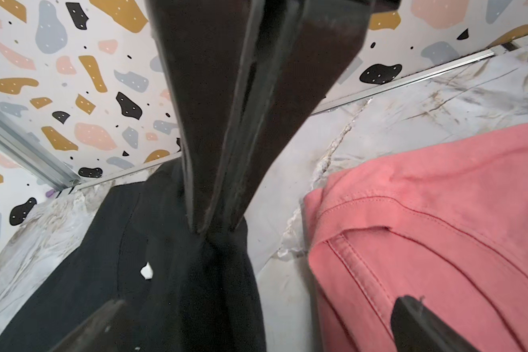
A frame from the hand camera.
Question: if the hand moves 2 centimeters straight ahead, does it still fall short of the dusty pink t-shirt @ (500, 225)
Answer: Yes.

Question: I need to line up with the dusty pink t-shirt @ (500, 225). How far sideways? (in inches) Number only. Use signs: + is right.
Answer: 4.9

